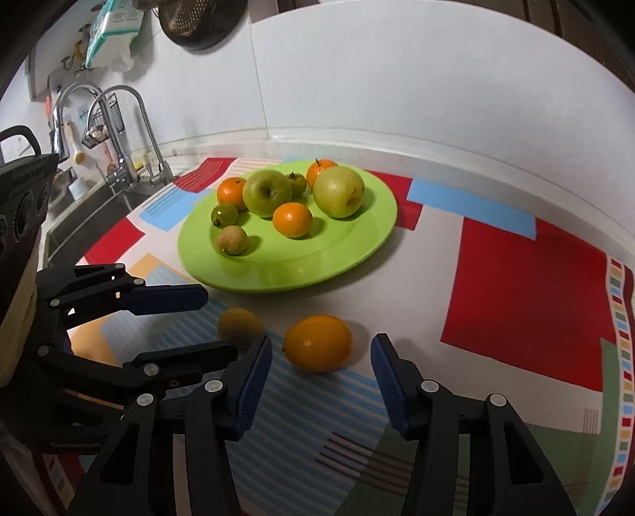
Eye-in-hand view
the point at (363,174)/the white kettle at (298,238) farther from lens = No white kettle visible.
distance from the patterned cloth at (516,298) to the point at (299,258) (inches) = 7.1
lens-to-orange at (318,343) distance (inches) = 4.8
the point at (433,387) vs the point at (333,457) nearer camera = point at (433,387)
